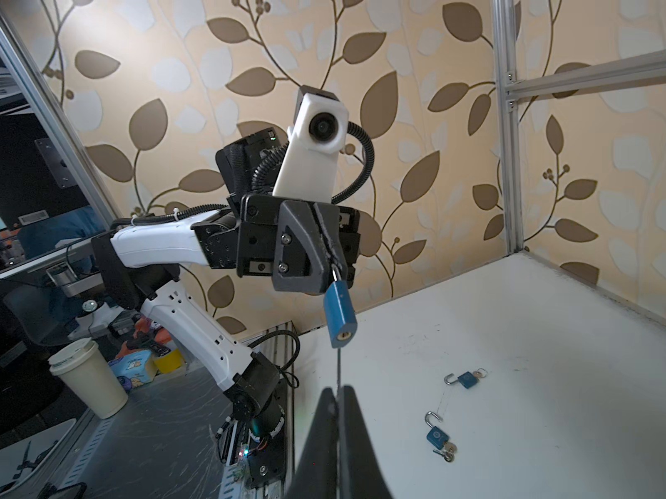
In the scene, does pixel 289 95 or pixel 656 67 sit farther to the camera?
pixel 289 95

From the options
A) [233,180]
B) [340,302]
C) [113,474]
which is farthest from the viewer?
[113,474]

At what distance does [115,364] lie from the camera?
2.702 feet

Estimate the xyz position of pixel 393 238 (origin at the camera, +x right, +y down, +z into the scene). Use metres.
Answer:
(0.182, -0.031, 0.822)

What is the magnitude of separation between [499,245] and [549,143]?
1.056 feet

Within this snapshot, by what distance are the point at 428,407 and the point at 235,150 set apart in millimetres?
503

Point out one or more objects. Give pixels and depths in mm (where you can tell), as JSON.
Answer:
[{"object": "blue padlock", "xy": [340, 315], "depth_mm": 143}, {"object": "key", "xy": [337, 367]}]

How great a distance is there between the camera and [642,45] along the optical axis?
0.433 m

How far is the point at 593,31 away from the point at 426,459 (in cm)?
76.2

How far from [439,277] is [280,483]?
0.901 metres

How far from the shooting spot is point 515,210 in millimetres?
813

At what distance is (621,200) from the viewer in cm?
53.5

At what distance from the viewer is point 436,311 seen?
27.98 inches

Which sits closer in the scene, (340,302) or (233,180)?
(340,302)

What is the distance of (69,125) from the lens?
2.037 ft

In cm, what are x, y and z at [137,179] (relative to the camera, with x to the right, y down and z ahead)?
(-46.6, -15.8, 67.5)

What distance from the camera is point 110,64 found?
23.39 inches

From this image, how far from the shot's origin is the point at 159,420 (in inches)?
26.59
